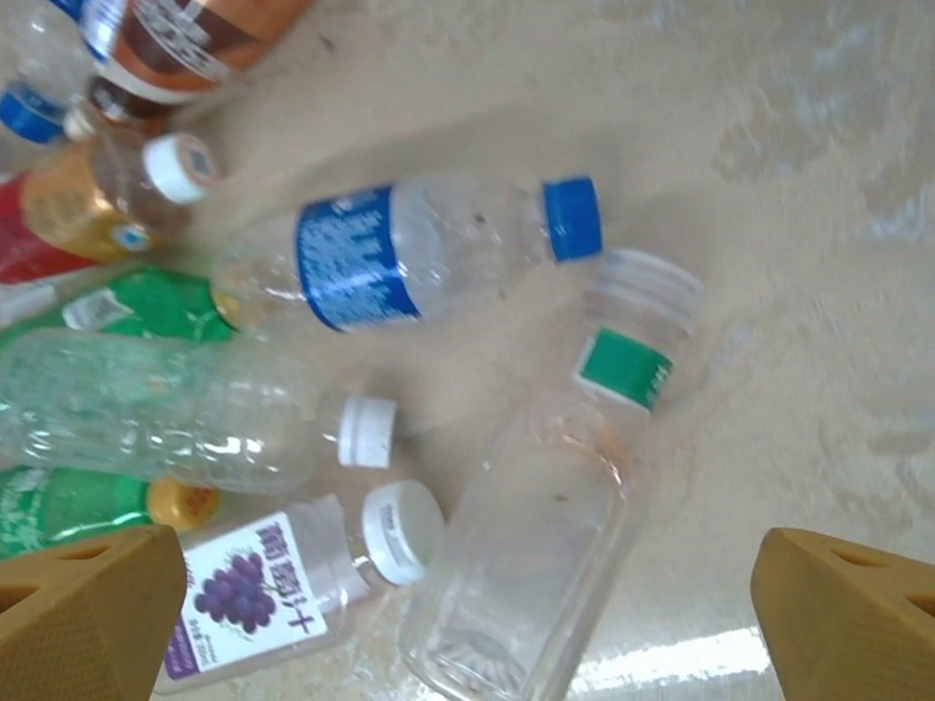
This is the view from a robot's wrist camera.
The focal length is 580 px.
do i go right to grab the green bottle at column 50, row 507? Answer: no
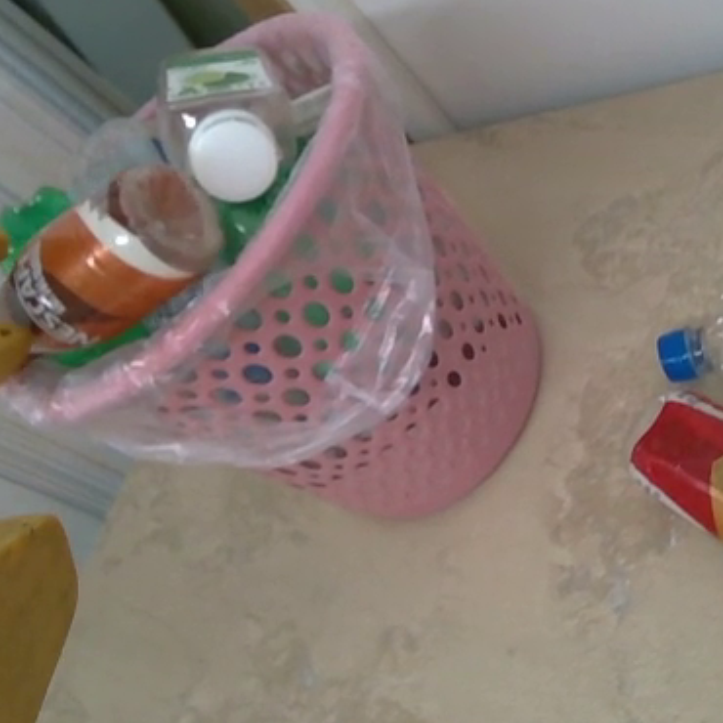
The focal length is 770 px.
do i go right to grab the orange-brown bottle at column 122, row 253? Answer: no
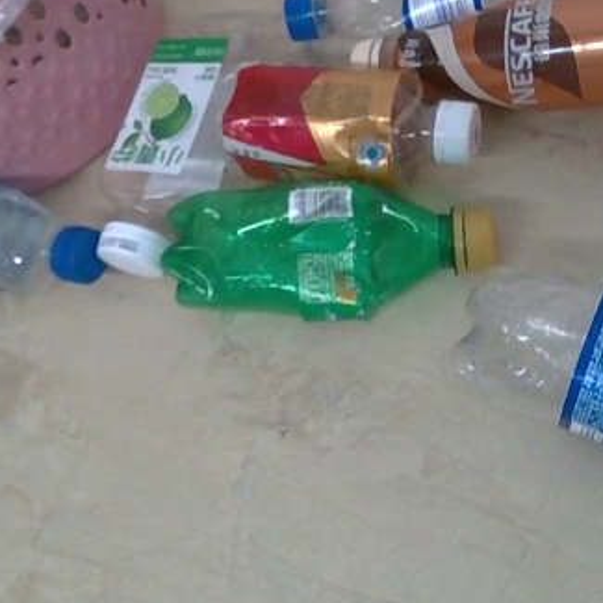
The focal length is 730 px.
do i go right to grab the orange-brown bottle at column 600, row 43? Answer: yes
